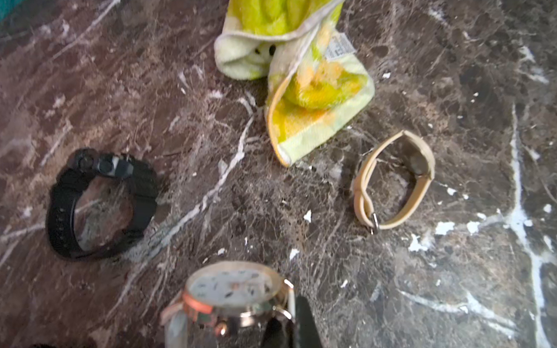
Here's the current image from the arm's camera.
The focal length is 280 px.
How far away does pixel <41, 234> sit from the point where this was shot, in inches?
Close to 9.6 in.

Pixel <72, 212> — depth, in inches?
I'd say 9.4 in.

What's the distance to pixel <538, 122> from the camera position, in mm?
Somewhere near 226 mm.

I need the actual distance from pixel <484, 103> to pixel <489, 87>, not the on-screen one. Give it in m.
Somewhere around 0.018 m.

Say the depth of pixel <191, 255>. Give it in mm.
Its depth is about 222 mm.

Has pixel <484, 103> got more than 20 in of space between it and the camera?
no

